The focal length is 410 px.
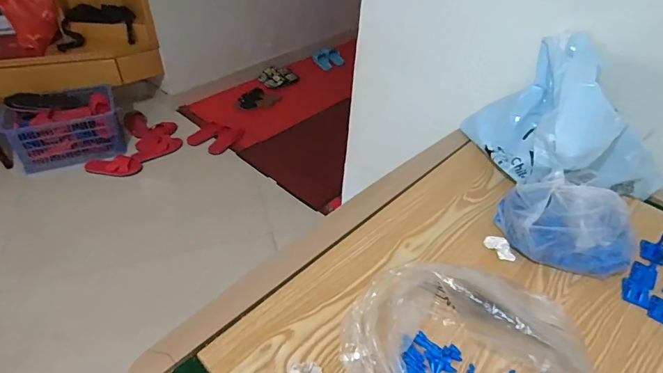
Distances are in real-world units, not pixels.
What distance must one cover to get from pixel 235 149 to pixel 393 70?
1.231m

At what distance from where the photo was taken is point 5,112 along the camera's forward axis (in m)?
2.149

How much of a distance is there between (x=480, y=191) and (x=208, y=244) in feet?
5.981

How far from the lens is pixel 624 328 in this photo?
57.5cm

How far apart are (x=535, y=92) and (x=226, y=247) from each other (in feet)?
6.015

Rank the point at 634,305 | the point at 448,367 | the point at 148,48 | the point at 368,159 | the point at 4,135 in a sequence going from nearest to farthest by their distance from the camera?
1. the point at 448,367
2. the point at 634,305
3. the point at 368,159
4. the point at 4,135
5. the point at 148,48

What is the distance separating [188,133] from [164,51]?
630 mm

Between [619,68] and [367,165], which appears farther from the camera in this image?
[367,165]

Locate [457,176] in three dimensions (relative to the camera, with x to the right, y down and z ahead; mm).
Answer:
(256, -20, 823)

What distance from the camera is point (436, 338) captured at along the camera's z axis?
54.6cm

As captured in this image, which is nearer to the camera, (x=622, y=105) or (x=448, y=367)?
(x=448, y=367)

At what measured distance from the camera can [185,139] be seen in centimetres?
234.0

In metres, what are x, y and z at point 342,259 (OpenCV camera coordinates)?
(0.018, 0.115, 0.638)

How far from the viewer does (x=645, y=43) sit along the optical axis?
1.080m

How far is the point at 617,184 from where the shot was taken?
2.511 ft

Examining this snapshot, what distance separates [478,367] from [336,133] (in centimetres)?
221.0

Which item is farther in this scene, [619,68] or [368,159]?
[368,159]

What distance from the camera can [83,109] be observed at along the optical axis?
2159mm

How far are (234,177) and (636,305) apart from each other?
1.922 meters

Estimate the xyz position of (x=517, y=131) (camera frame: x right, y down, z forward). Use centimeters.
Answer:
(38.2, -11.2, 83.8)

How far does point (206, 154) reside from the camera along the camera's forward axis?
2.282m

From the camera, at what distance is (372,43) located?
1294 mm

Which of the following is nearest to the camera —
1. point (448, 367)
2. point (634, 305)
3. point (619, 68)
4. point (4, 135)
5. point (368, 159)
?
point (448, 367)
